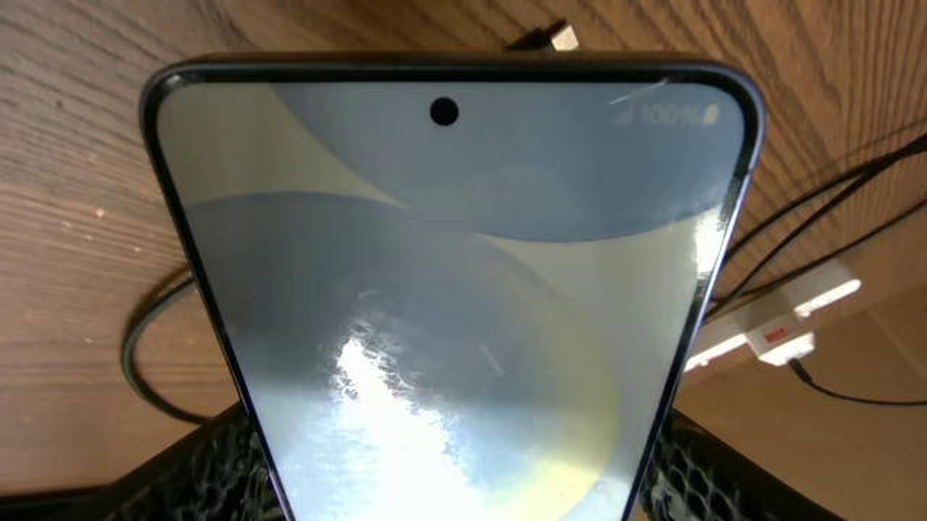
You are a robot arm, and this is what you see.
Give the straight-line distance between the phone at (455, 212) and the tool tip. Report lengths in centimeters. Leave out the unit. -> 5.1
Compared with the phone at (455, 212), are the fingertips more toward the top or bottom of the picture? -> bottom
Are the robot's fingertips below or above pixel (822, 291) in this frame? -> below
